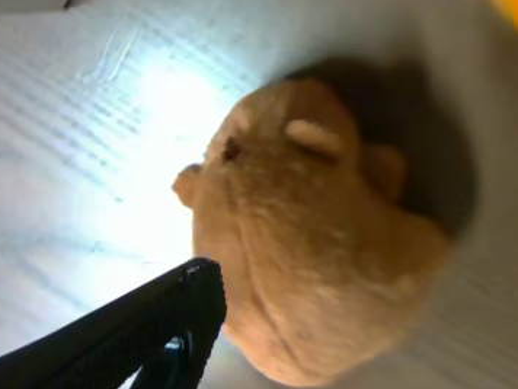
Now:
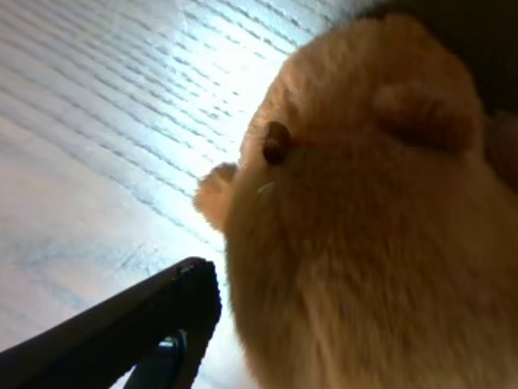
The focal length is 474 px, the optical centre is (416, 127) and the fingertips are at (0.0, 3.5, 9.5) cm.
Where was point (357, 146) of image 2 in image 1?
[275, 153]
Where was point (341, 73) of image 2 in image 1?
[269, 111]
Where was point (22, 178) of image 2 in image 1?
[20, 178]
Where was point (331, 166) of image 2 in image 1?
[260, 165]
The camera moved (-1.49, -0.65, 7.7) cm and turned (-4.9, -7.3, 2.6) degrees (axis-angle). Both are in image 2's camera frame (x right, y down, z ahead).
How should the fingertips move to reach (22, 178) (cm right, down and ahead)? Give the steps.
In image 1: (20, 178)
Lens distortion: small
With the camera's turn undone = (20, 178) rotated by (4.9, 7.3, -2.6) degrees = (117, 149)
Parallax in x = 117 - 22 = 95 px
Pixels from centre = 117 - 416 = -299 px
Depth = (focal length * move right - pixels from centre * move ahead) / parallax = (474 * (-1.49) - (-299) * 7.7) / 95 = (-706.26 - (-2302.3)) / 95 = 1596.04 / 95 = 16.8 cm
Right of the camera ≈ -14.2 cm
Down from the camera ≈ 1.8 cm
Offset = (right, down, depth) - fingertips = (-14.2, 1.8, 16.8) - (0.0, 3.5, 9.5) = (-14.2, -1.7, 7.3) cm
If I closed now, would that point be between the fingertips? no
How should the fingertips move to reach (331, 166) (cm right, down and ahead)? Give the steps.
In image 1: (260, 165)
Lens distortion: small
With the camera's turn undone = (260, 165) rotated by (4.9, 7.3, -2.6) degrees = (326, 129)
Parallax in y = 129 - 166 = -37 px
Pixels from centre = 129 - 127 = 2 px
Depth = (focal length * move down - pixels from centre * move ahead) / parallax = (474 * (-0.65) - 2 * 7.7) / (-37) = (-308.1 - 15.4) / (-37) = -323.5 / (-37) = 8.7 cm
Right of the camera = (x - centre x) * depth / focal length = (331 - 416) * 8.7 / 474 = -1.6 cm
Down from the camera = (y - centre y) * depth / focal length = (166 - 127) * 8.7 / 474 = 0.7 cm
Offset = (right, down, depth) - fingertips = (-1.6, 0.7, 8.7) - (0.0, 3.5, 9.5) = (-1.6, -2.8, -0.8) cm
If I closed now, would that point be between the fingertips? no
